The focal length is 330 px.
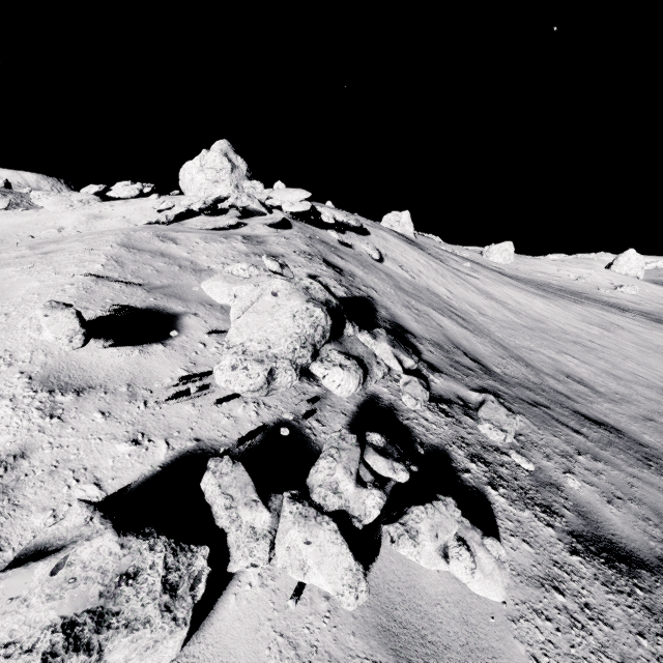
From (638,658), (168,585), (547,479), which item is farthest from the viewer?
(547,479)

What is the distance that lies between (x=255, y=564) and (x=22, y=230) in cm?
1542

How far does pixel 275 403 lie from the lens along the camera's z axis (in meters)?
3.46

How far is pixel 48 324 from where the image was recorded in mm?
2861

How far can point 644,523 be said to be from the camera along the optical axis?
12.4ft

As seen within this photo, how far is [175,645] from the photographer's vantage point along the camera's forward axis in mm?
1621

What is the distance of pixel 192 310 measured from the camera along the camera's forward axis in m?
4.55

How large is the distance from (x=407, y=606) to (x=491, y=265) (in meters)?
37.0

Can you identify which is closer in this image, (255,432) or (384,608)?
(384,608)

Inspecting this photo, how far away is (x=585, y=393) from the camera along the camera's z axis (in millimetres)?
8328

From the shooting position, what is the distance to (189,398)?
313 cm

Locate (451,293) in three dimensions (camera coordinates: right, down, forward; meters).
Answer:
(4.46, -1.41, 12.34)

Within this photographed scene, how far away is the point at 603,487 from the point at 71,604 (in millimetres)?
5284

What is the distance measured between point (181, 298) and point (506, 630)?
4.90m

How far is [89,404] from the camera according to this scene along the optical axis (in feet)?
9.07

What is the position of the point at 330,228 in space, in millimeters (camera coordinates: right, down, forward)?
(-21, -4147, 13336)

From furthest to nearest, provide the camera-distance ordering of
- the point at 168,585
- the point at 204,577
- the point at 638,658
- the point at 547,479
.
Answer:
the point at 547,479, the point at 638,658, the point at 204,577, the point at 168,585

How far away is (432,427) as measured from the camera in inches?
158

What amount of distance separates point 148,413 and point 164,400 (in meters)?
0.19

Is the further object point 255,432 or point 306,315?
point 306,315

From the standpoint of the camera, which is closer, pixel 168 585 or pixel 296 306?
pixel 168 585

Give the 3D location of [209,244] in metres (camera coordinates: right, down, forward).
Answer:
(-2.69, -1.91, 7.33)

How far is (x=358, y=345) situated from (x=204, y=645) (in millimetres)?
2876
